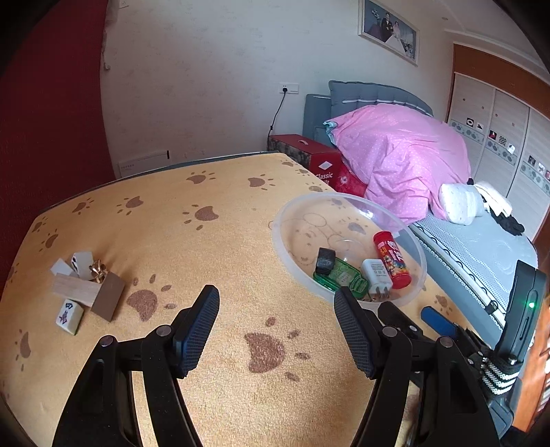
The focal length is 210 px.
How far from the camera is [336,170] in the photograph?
4.482ft

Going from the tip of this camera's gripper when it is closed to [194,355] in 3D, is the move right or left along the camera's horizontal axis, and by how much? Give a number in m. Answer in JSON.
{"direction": "left", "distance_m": 0.034}

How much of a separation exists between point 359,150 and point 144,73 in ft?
5.022

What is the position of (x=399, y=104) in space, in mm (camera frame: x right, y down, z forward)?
(1239, -1294, 1561)

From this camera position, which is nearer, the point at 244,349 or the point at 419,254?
the point at 244,349

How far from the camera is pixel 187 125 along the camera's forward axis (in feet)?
4.155

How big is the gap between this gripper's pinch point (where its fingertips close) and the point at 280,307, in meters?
0.102

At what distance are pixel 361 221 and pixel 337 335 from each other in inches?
8.81

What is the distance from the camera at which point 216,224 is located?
0.317 meters

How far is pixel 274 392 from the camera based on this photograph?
15.1 cm

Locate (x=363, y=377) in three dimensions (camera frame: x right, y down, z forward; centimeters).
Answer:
(8.7, 14.2, 16.0)

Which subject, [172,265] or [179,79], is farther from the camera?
[179,79]

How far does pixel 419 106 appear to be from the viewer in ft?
5.515

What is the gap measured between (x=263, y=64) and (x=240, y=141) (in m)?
0.646

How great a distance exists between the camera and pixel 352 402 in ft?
0.463

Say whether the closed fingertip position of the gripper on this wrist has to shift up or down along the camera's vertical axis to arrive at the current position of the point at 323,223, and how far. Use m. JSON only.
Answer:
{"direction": "up", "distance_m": 0.052}

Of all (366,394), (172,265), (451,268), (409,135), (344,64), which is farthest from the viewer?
(344,64)

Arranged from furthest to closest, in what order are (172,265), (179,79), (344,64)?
(344,64) → (179,79) → (172,265)

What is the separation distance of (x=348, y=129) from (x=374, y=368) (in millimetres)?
1555

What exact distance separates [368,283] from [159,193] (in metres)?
0.397

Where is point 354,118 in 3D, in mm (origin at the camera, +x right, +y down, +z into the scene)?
(598, -873, 1353)

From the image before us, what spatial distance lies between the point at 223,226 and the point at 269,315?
15.7 cm

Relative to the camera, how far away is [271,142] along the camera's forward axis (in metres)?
1.468

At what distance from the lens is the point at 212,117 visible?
1304 millimetres

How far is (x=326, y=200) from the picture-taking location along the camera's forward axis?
1.196 feet

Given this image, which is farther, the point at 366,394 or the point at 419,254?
the point at 419,254

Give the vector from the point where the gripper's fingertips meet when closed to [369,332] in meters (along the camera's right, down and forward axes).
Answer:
(0.039, 0.006, -0.057)
